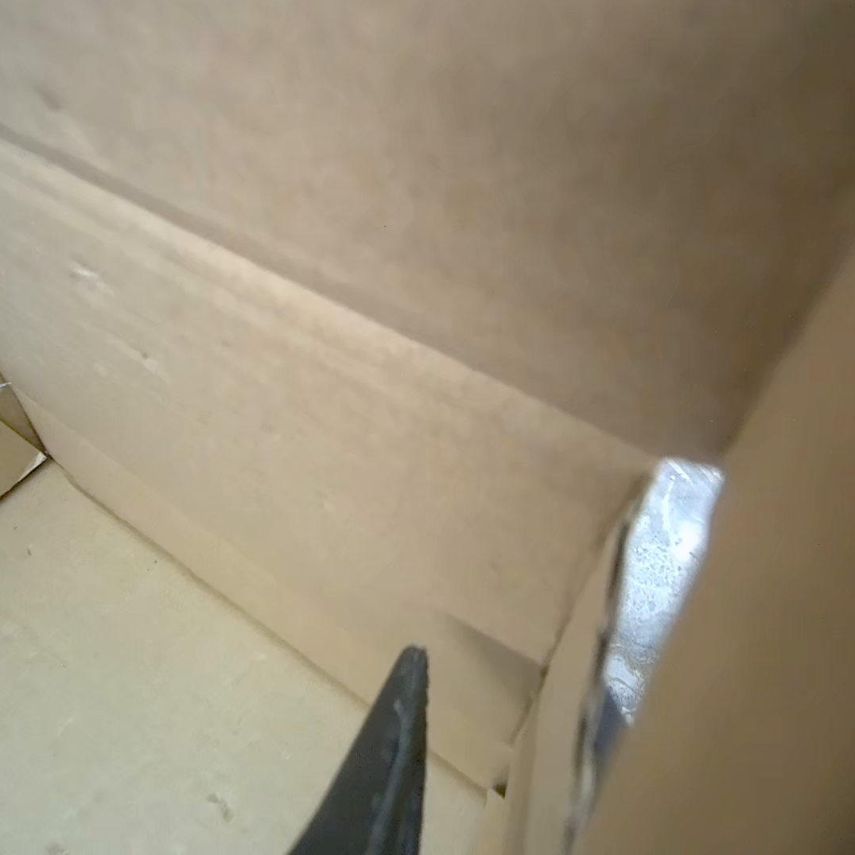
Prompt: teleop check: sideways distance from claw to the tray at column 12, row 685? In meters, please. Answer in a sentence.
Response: Lining my fingers up with the tray at column 12, row 685 takes a sideways move of 0.193 m to the left.

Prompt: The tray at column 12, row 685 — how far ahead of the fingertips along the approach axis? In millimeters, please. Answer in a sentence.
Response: The along-axis distance from the fingertips to the tray at column 12, row 685 works out to 81 mm.

